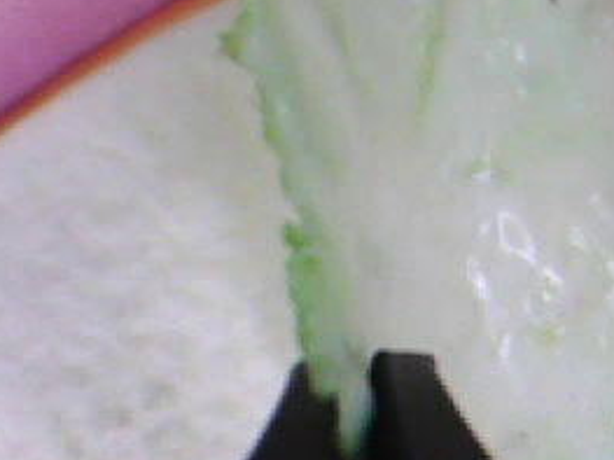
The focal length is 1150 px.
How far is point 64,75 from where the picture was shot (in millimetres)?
164

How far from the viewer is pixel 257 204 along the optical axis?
163mm

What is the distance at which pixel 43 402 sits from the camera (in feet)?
0.540

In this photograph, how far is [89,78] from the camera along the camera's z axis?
0.159 metres

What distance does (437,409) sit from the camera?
0.104 meters

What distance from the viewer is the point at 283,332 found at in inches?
6.49

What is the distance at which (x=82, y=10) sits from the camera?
173 mm

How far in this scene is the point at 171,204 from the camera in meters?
0.162

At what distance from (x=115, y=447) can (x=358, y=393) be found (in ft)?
0.224

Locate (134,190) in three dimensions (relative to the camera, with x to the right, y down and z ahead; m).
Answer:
(-0.024, -0.006, 0.161)

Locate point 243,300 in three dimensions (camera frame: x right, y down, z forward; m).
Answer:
(-0.009, 0.010, 0.164)

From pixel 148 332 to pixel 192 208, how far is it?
18 mm

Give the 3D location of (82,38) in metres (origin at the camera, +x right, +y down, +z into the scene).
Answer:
(-0.034, -0.029, 0.174)

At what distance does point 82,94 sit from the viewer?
159mm
